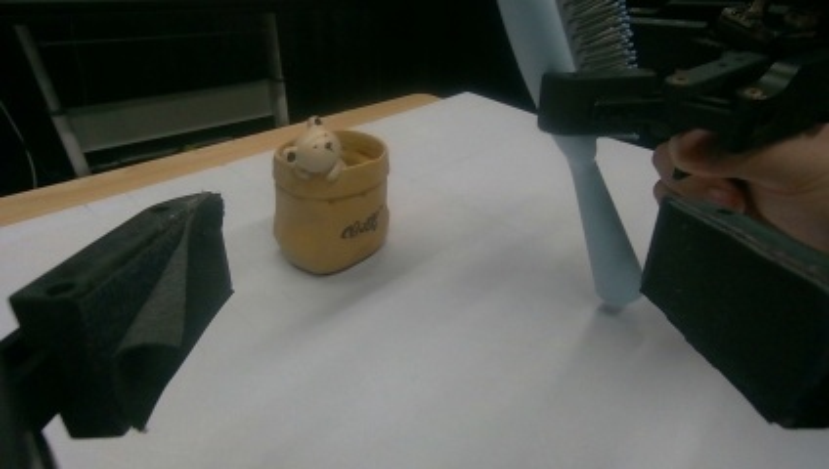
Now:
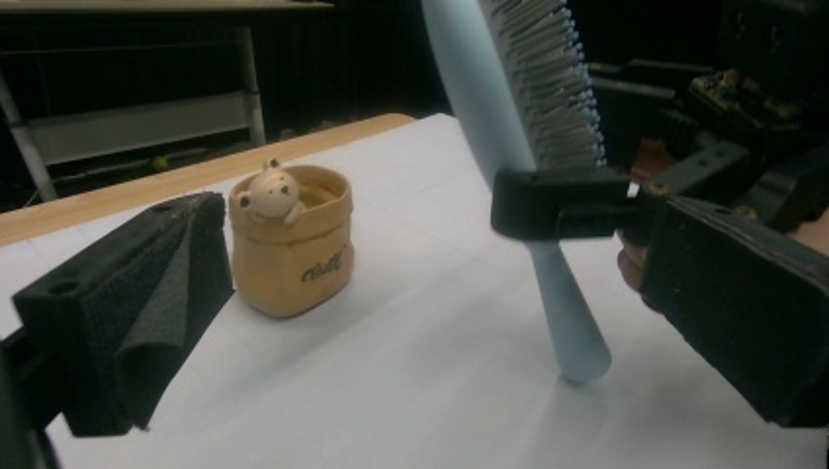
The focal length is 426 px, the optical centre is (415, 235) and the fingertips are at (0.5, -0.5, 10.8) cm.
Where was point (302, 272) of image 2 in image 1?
[341, 229]
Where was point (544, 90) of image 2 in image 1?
[585, 6]
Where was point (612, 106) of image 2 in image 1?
[649, 39]
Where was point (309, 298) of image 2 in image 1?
[348, 255]
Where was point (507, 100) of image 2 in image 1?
[553, 12]
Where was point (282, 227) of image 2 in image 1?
[325, 183]
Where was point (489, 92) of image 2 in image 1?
[538, 6]
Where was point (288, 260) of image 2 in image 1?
[329, 217]
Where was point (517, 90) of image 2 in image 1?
[562, 4]
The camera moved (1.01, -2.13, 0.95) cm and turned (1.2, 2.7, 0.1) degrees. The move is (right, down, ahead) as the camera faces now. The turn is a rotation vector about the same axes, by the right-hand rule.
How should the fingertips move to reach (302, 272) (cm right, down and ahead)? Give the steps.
In image 1: (341, 229)
Lens distortion: small
With the camera's turn undone = (341, 229) rotated by (-1.2, -2.7, -0.1) degrees = (320, 238)
Shift in y = 238 - 272 = -34 px
Pixels from centre = 238 - 235 = 3 px
Depth = (focal length · move down - pixels from centre · move ahead) / shift = (426 · (-2.13) - 3 · 0.95) / (-34) = (-907.38 - 2.85) / (-34) = -910.23 / (-34) = 26.8 cm
Right of the camera = (x - centre x) · depth / focal length = (302 - 415) · 26.8 / 426 = -7.1 cm
Down from the camera = (y - centre y) · depth / focal length = (272 - 235) · 26.8 / 426 = 2.3 cm
Offset = (right, down, depth) - fingertips = (-7.1, 2.3, 26.8) - (0.5, -0.5, 10.8) = (-7.6, 2.8, 16.0) cm
Between the fingers? no
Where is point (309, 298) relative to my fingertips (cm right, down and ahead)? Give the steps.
In image 1: (348, 255)
Lens distortion: small
With the camera's turn undone = (348, 255) rotated by (-1.2, -2.7, -0.1) degrees = (327, 264)
Shift in y = 264 - 298 = -34 px
Pixels from centre = 264 - 235 = 29 px
Depth = (focal length · move down - pixels from centre · move ahead) / shift = (426 · (-2.13) - 29 · 0.95) / (-34) = (-907.38 - 27.55) / (-34) = -934.93 / (-34) = 27.5 cm
Right of the camera = (x - centre x) · depth / focal length = (309 - 415) · 27.5 / 426 = -6.8 cm
Down from the camera = (y - centre y) · depth / focal length = (298 - 235) · 27.5 / 426 = 4.1 cm
Offset = (right, down, depth) - fingertips = (-6.8, 4.1, 27.5) - (0.5, -0.5, 10.8) = (-7.3, 4.6, 16.7) cm
Between the fingers? no
